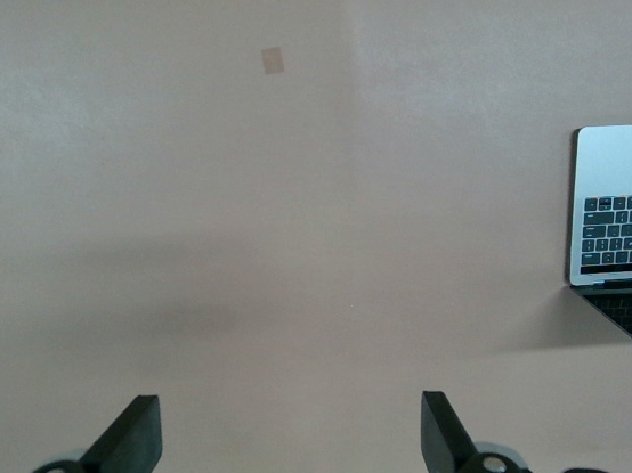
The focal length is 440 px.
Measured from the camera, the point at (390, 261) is 59.1 cm away.
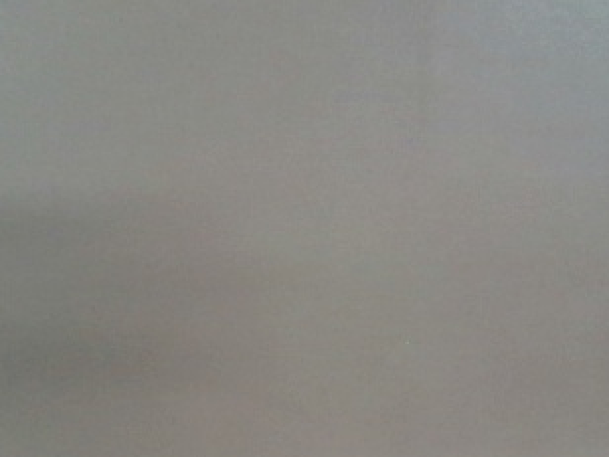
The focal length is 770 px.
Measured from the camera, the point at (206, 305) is 57.0 cm away.
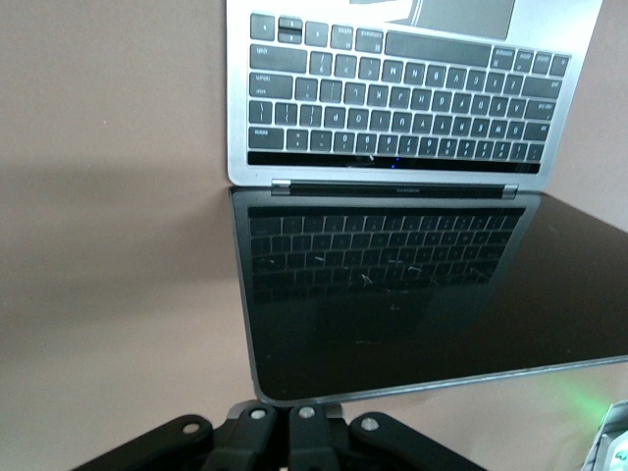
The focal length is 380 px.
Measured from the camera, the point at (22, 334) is 29.7 cm away.
